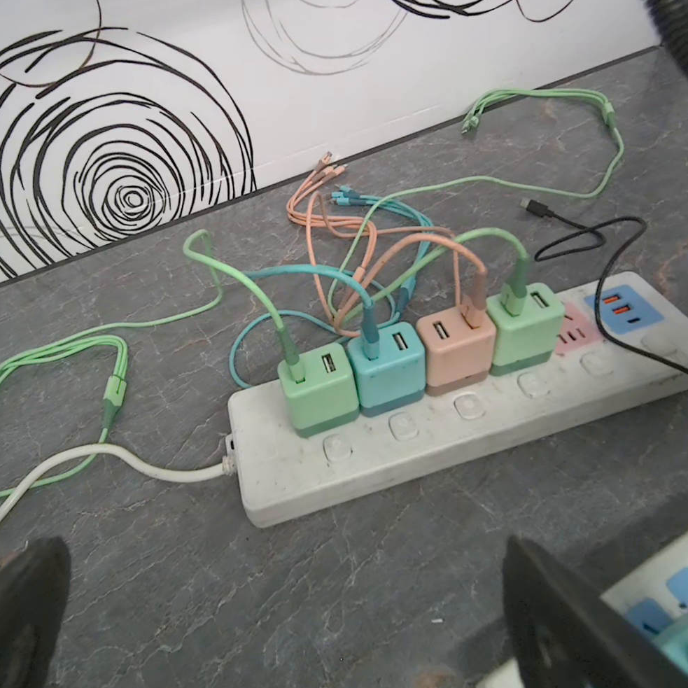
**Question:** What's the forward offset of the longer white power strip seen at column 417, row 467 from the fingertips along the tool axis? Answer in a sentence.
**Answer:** Along the tool axis, the longer white power strip seen at column 417, row 467 sits beyond the tool tip by 142 mm.

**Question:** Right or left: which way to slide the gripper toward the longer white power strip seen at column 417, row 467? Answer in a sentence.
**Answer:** The longer white power strip seen at column 417, row 467 is positioned to the gripper's right.

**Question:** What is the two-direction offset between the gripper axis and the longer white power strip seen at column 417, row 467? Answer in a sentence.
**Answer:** Move the gripper 81 mm to the right and 124 mm down.

